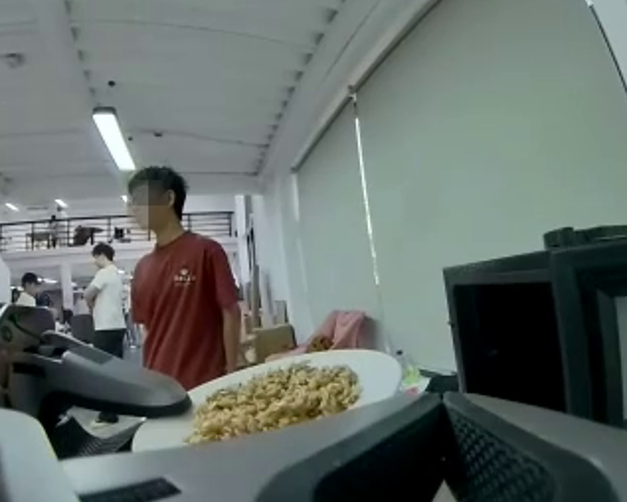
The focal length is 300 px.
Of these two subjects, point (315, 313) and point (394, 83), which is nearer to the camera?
point (394, 83)

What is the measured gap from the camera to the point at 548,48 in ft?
2.382

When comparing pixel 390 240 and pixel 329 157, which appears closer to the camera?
pixel 390 240

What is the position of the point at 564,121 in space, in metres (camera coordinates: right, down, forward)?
(0.804, -0.464, 0.712)

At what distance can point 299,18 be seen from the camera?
6.518 ft

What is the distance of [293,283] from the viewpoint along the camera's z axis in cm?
372.4

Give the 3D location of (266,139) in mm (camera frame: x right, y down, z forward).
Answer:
(-634, -1359, 3785)

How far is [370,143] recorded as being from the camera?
200.7 cm

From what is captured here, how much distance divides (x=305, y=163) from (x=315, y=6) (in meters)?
1.712

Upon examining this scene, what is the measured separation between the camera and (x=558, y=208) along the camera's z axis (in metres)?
0.768

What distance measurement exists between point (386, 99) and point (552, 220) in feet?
4.555

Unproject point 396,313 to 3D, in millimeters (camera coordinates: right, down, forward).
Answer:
(500, 396, 1812)

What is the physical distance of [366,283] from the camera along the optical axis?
2.139 m

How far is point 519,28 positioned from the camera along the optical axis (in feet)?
2.732

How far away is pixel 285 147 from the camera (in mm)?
3634

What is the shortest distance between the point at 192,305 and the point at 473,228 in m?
1.196

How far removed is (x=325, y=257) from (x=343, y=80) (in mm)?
1558

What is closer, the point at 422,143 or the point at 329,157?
the point at 422,143

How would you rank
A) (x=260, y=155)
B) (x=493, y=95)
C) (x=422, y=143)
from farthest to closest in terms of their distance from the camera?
(x=260, y=155) > (x=422, y=143) > (x=493, y=95)

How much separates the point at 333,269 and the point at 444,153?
1621 mm

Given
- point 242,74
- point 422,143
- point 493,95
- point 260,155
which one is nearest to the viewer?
point 493,95

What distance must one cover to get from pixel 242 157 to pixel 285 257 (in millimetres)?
1554

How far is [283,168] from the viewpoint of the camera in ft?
12.999
